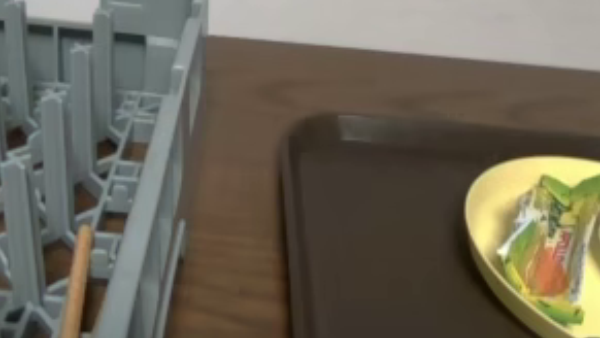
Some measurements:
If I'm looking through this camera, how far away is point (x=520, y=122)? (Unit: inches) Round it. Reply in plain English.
Somewhere near 21 inches.

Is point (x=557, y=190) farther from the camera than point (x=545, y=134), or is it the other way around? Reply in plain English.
Point (x=545, y=134) is further away.

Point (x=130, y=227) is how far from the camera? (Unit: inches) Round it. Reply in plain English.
About 9 inches.

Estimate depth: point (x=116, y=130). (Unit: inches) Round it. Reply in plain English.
Somewhere near 17 inches.

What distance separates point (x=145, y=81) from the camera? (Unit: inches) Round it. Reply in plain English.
It's roughly 18 inches from the lens.

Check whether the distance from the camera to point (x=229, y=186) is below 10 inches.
no

